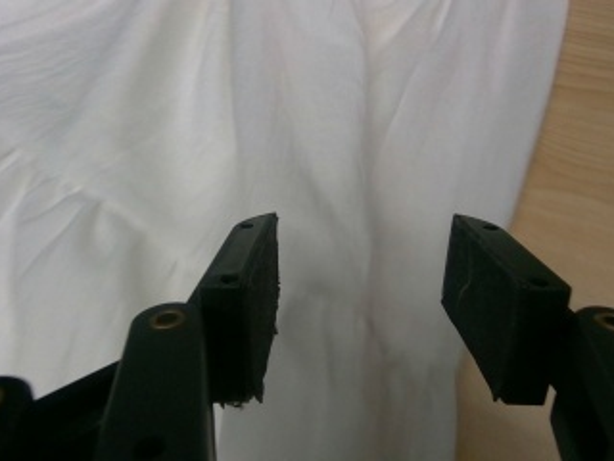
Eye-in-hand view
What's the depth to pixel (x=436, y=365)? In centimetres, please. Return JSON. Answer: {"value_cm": 14.1}
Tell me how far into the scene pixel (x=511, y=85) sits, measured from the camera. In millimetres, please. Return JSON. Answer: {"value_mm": 204}
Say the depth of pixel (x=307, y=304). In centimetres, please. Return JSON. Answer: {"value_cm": 15.6}
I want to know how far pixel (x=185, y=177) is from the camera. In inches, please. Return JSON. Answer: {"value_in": 7.7}
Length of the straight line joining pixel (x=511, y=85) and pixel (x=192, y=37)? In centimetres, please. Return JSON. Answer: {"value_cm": 18.5}
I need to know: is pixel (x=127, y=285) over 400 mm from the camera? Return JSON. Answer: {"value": false}
